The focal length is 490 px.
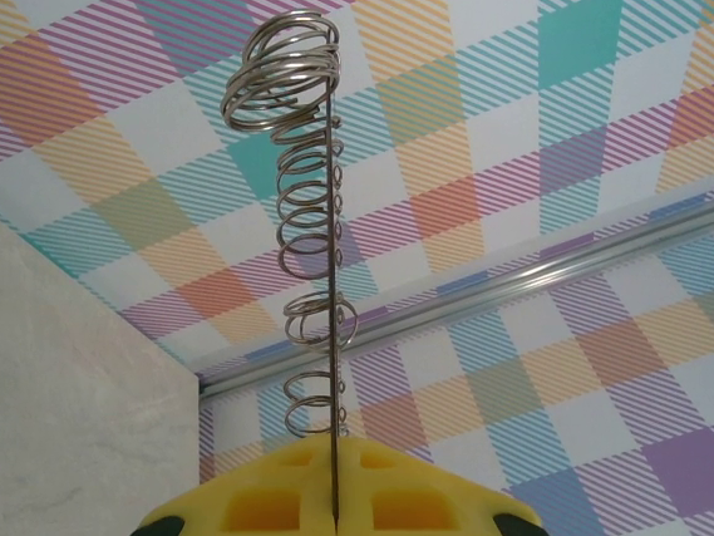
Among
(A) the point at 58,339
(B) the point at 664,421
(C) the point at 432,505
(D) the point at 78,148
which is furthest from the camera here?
(B) the point at 664,421

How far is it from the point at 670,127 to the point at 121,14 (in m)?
0.667

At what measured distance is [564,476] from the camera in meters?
0.662

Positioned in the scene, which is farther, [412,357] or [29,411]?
[412,357]

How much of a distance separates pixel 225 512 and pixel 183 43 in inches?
18.82

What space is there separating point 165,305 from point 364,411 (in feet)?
1.159

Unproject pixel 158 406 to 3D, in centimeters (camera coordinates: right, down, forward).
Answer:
(-28.4, 19.7, 68.6)

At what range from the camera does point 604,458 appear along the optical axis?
2.169 ft

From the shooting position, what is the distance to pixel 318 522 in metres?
0.062

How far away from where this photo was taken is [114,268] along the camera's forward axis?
633mm

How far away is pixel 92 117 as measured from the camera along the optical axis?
481 millimetres

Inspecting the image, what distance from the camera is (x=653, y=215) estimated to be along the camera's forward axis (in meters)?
0.805

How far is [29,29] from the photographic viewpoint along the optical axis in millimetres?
411

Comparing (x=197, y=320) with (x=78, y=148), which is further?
(x=197, y=320)

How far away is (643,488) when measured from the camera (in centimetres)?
62.9

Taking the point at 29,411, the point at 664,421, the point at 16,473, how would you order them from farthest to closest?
the point at 664,421
the point at 29,411
the point at 16,473

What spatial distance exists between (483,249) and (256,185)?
374 mm

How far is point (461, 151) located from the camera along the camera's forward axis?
619 millimetres

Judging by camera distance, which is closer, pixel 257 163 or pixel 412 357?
pixel 257 163

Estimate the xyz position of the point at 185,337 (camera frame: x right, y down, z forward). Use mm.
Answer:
(-277, 111, 777)

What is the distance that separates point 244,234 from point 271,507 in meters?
0.594

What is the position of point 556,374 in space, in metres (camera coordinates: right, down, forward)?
(0.297, 0.159, 0.744)

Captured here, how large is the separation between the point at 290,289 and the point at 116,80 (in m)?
0.380
